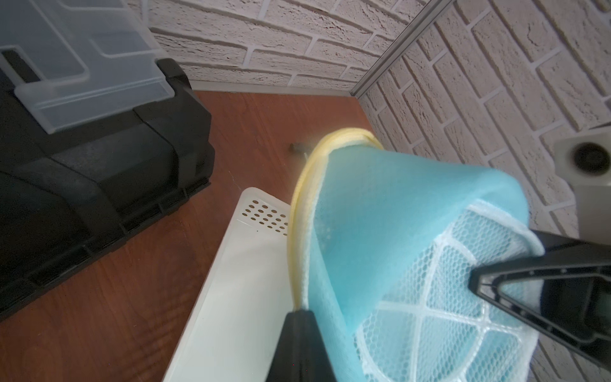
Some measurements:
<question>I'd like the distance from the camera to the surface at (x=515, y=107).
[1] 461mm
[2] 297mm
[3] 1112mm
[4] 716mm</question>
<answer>[1]</answer>
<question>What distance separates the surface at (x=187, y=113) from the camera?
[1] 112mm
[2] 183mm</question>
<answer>[2]</answer>
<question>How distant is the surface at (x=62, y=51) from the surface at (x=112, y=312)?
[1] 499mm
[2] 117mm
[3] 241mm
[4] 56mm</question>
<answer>[3]</answer>
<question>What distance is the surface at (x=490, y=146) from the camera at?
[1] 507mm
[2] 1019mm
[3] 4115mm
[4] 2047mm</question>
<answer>[1]</answer>
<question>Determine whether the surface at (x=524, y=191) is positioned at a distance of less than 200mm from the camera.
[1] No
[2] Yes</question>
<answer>[1]</answer>
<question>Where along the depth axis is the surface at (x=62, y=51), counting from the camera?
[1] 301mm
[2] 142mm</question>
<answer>[2]</answer>
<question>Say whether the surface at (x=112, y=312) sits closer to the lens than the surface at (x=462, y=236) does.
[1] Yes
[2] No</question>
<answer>[2]</answer>
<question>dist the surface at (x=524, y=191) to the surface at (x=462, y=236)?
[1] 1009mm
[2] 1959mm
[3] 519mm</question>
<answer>[3]</answer>
